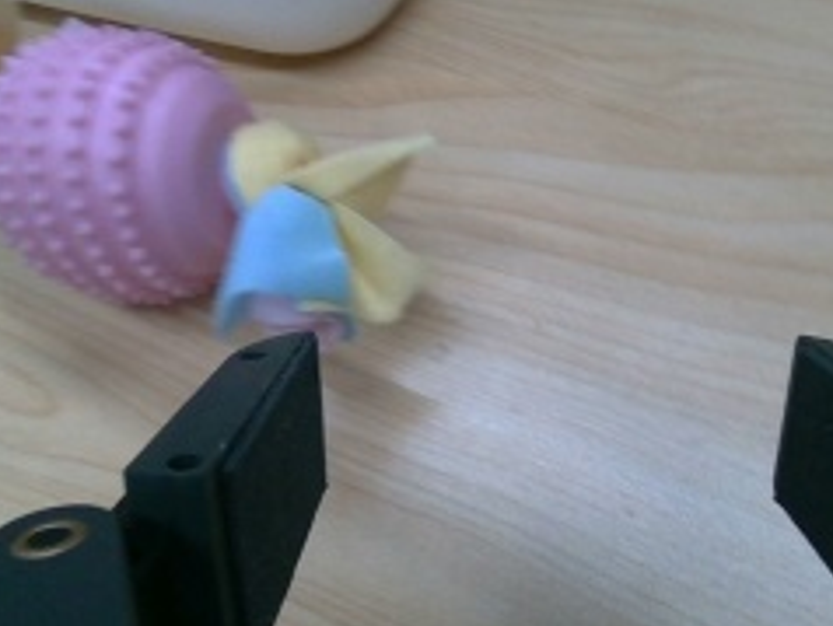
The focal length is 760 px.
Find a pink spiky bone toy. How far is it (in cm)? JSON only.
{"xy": [162, 197], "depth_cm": 14.3}
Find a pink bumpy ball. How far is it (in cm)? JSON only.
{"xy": [110, 113], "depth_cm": 13.7}
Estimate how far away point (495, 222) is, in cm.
19.0
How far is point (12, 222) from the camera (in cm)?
14.3
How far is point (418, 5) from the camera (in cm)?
23.7
